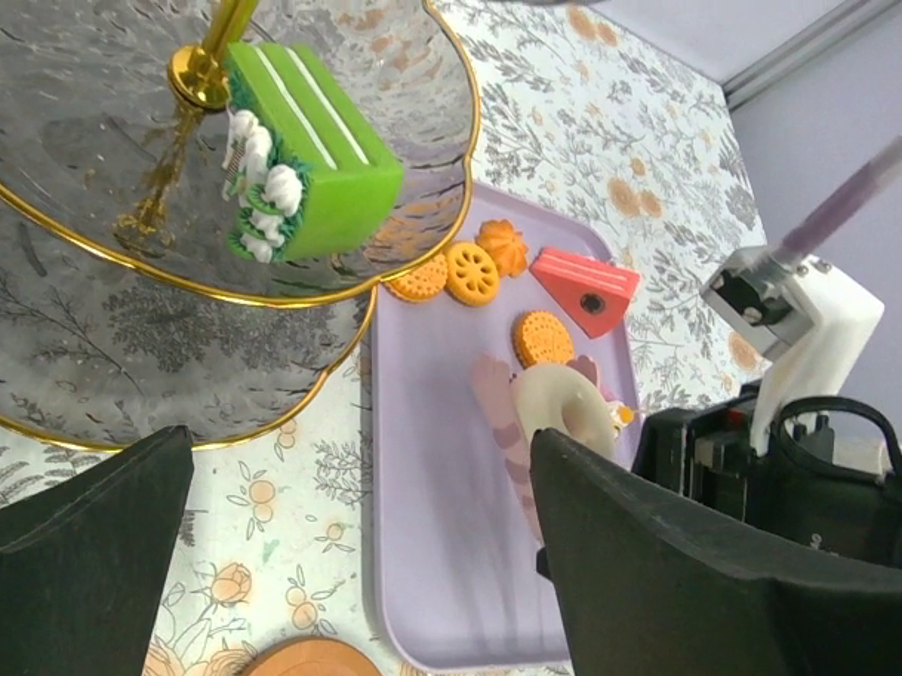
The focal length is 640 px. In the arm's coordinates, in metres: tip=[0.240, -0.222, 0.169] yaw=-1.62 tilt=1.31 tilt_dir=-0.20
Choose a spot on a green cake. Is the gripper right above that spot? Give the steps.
Green cake: pixel (314, 171)
Spot straight below the gripper: (178, 528)
Error right in the image ~ -0.014 m, ignoring height (the point only appears right of the landing spot because of the viewpoint)
Error up in the image ~ 0.075 m
Image right, in the arm's axes = (cos(yaw), sin(yaw)) = (cos(-1.62), sin(-1.62)) = (-0.049, -0.999)
Image up, in the arm's axes = (-sin(yaw), cos(yaw)) = (0.999, -0.049)
Move = error right * image right + error up * image up = -0.014 * (-0.049, -0.999) + 0.075 * (0.999, -0.049) = (0.076, 0.010) m
New position = tip + move = (0.240, -0.222) + (0.076, 0.010) = (0.316, -0.212) m
Length of the move = sqrt(0.076**2 + 0.010**2) = 0.077 m
Lined up (within 0.02 m)? 0.077 >= 0.02, so no
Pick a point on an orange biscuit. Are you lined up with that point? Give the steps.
Orange biscuit: pixel (541, 334)
Spot straight below the gripper: (178, 528)
Error right in the image ~ 0.221 m
Error up in the image ~ 0.142 m
Image right, in the arm's axes = (cos(yaw), sin(yaw)) = (cos(-1.62), sin(-1.62)) = (-0.049, -0.999)
Image up, in the arm's axes = (-sin(yaw), cos(yaw)) = (0.999, -0.049)
Move = error right * image right + error up * image up = 0.221 * (-0.049, -0.999) + 0.142 * (0.999, -0.049) = (0.131, -0.228) m
New position = tip + move = (0.240, -0.222) + (0.131, -0.228) = (0.371, -0.450) m
Length of the move = sqrt(0.131**2 + (-0.228)**2) = 0.263 m
Lined up (within 0.02 m)? 0.263 >= 0.02, so no
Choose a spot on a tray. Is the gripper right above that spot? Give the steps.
Tray: pixel (467, 601)
Spot straight below the gripper: (178, 528)
Error right in the image ~ 0.158 m
Error up in the image ~ -0.026 m
Image right, in the arm's axes = (cos(yaw), sin(yaw)) = (cos(-1.62), sin(-1.62)) = (-0.049, -0.999)
Image up, in the arm's axes = (-sin(yaw), cos(yaw)) = (0.999, -0.049)
Move = error right * image right + error up * image up = 0.158 * (-0.049, -0.999) + (-0.026) * (0.999, -0.049) = (-0.034, -0.157) m
New position = tip + move = (0.240, -0.222) + (-0.034, -0.157) = (0.206, -0.379) m
Length of the move = sqrt((-0.034)**2 + (-0.157)**2) = 0.161 m
Lined up (within 0.02 m)? 0.161 >= 0.02, so no
